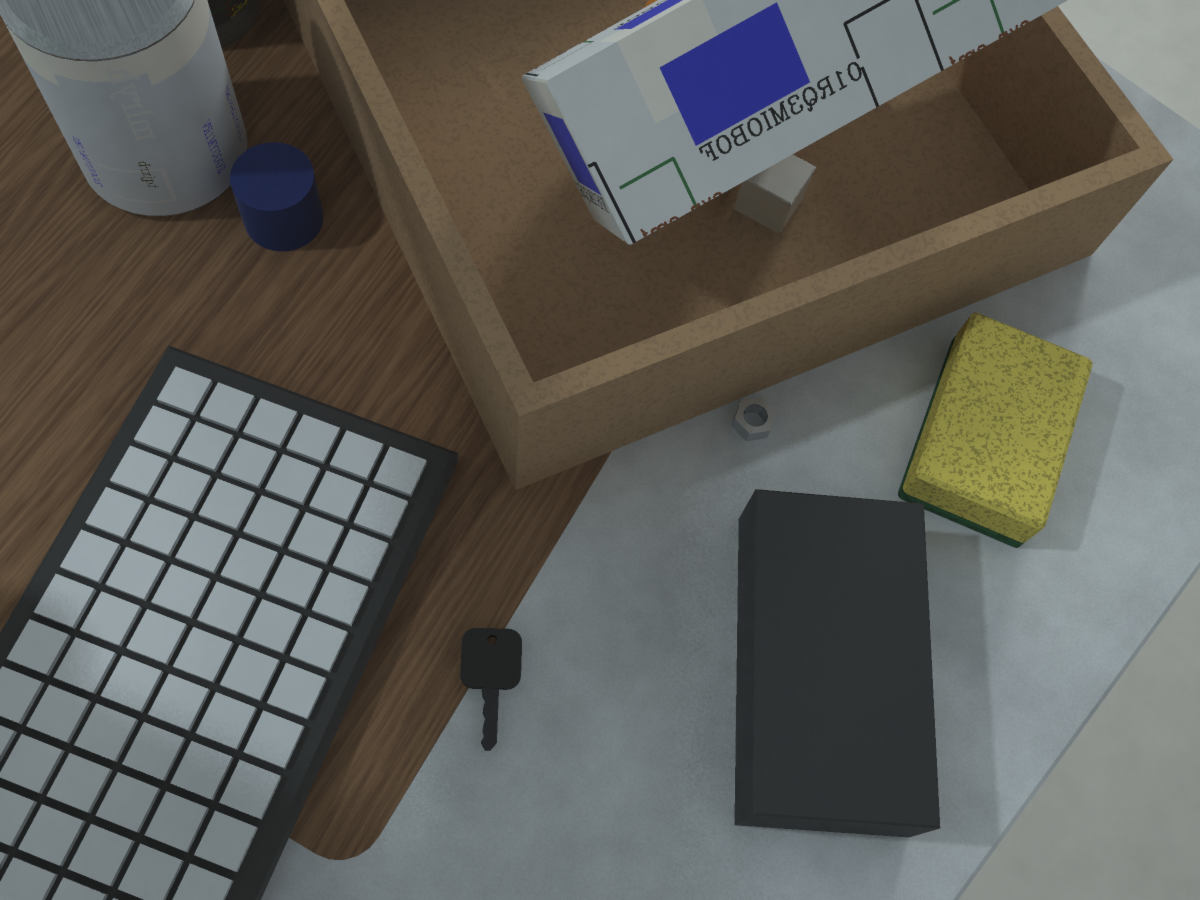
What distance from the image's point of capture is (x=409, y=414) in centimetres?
51.2

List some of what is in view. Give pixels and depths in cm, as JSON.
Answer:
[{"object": "cylinder", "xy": [277, 196], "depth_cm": 51.1}, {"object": "key", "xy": [491, 671], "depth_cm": 46.9}]

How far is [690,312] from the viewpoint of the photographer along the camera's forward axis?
0.54m

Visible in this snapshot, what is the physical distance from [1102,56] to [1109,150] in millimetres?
1497

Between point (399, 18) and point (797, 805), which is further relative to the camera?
point (399, 18)

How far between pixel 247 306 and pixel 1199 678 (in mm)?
1330

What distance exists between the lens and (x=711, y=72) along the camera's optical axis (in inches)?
16.99

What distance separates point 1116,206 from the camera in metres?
0.53

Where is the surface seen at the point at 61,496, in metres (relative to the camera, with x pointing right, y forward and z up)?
(-0.218, 0.486, -0.019)

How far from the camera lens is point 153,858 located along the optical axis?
1.378 feet

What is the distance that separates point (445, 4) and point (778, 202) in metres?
0.20

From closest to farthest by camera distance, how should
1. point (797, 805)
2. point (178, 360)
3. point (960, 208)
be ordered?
point (797, 805) → point (178, 360) → point (960, 208)

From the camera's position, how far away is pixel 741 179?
446mm

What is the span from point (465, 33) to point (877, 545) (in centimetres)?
32.2

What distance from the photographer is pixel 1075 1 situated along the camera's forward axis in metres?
1.87

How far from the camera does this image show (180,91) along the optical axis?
475 millimetres

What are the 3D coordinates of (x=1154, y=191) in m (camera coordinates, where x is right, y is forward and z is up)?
(0.273, 0.592, 0.127)

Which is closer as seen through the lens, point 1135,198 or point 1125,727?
point 1135,198
